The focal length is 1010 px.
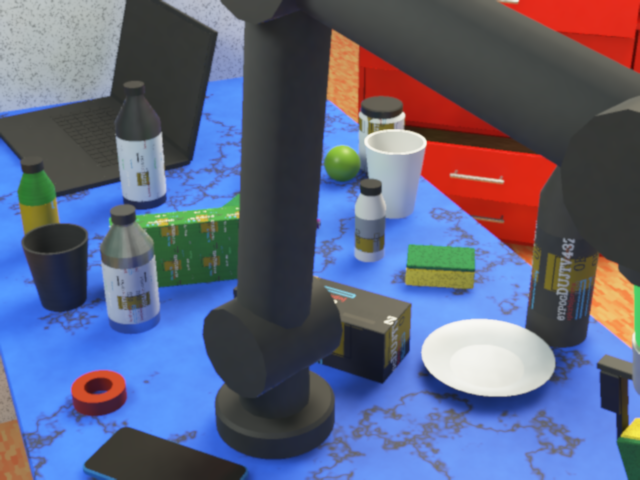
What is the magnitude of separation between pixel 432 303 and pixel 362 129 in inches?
16.39

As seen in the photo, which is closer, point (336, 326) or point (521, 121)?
point (521, 121)

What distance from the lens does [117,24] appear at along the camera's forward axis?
1931 mm

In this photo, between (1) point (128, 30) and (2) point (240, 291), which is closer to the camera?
(2) point (240, 291)

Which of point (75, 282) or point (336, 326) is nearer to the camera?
point (336, 326)

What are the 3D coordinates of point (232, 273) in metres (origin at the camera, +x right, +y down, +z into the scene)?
(-0.118, 0.045, 1.368)

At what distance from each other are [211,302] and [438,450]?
1.300 ft

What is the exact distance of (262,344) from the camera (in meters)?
0.983

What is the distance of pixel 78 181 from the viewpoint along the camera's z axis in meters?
1.620

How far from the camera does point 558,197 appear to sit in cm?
114.7

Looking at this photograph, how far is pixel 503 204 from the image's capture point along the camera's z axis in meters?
2.861

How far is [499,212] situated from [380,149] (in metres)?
1.397

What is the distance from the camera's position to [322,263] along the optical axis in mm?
1411

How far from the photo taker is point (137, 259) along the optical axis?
1213mm

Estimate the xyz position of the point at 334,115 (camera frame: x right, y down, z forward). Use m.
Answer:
(0.027, -0.233, 1.895)

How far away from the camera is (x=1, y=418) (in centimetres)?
221.7

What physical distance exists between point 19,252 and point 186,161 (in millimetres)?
357
